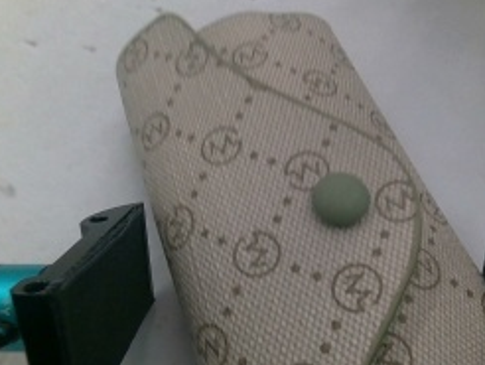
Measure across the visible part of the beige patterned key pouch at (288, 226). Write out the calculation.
Actual span ~ 5.0 cm
Edge pixels: (176, 285), (408, 164)
Apparent span = sqrt((408 - 176)**2 + (285 - 164)**2) = 262 px
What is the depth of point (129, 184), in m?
0.114
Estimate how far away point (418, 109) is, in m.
0.132
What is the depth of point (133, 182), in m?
0.115
